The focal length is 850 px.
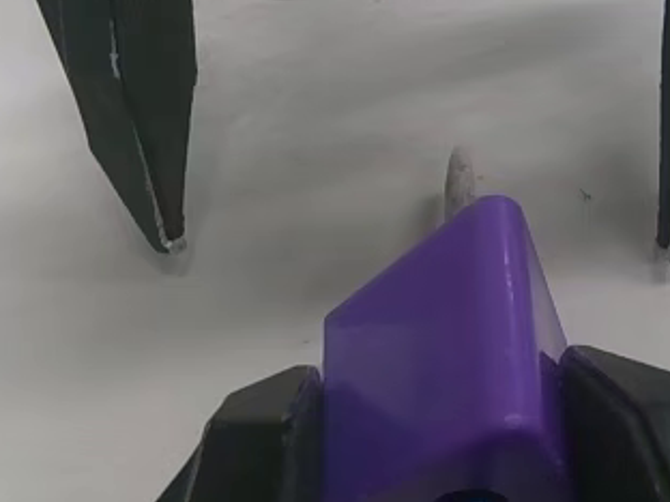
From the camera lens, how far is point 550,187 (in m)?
0.129

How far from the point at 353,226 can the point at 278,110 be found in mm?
33

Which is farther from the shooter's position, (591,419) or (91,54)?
(91,54)

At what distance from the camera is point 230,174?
141 millimetres

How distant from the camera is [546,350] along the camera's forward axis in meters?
0.087

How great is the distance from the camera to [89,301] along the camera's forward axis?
126 millimetres

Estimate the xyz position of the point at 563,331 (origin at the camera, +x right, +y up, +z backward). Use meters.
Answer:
(0.028, -0.010, -0.102)

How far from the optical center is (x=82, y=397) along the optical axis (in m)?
0.115

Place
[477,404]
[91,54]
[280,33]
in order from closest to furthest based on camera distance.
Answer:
[477,404]
[91,54]
[280,33]

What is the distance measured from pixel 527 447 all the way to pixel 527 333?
0.038 ft

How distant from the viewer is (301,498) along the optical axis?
0.249 ft

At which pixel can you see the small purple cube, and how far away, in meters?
(447, 376), 0.082 meters

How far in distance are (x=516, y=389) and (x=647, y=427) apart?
0.039ft

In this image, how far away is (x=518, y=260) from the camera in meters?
0.087

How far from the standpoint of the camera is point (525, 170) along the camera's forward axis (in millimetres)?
132

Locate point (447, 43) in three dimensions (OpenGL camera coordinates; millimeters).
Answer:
(21, 38, -158)

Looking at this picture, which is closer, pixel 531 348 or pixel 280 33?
pixel 531 348

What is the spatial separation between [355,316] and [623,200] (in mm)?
50
